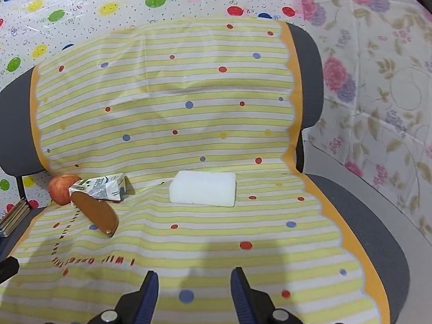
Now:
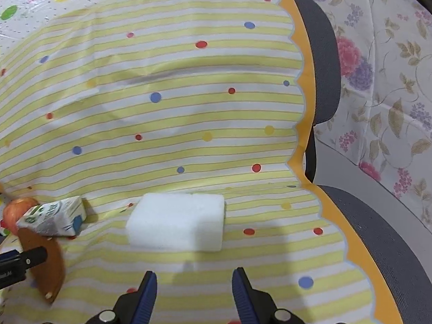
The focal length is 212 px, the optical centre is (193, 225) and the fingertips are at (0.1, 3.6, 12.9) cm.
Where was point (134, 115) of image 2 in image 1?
[173, 116]
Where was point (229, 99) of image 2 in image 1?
[240, 109]
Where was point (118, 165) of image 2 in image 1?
[156, 151]
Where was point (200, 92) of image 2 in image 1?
[220, 103]
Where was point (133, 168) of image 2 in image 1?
[167, 155]
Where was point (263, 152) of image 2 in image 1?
[263, 148]
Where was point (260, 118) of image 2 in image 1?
[261, 123]
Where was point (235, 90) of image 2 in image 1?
[244, 103]
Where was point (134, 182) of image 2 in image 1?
[167, 166]
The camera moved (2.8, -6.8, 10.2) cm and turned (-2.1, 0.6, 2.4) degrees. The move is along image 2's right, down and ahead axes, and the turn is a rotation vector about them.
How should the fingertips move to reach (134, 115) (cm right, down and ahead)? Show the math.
Same point in image 1: (173, 116)
Lens distortion: too large to triangulate
Estimated depth ≈ 24.5 cm
Right of the camera ≈ -7.8 cm
Down from the camera ≈ -14.4 cm
From the fingertips = (right, down, depth) − fingertips = (-7.8, -14.4, 24.5) − (0.1, 3.6, 12.9) = (-7.9, -18.0, 11.6) cm
Between the fingers? no
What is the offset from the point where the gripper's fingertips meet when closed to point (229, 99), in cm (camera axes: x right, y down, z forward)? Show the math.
Same point in image 1: (240, 109)
Lens distortion: too large to triangulate
Estimated depth ≈ 24.1 cm
Right of the camera ≈ 4.8 cm
Down from the camera ≈ -16.5 cm
From the fingertips = (right, down, depth) − fingertips = (4.8, -16.5, 24.1) − (0.1, 3.6, 12.9) = (4.7, -20.1, 11.2) cm
Between the fingers? no
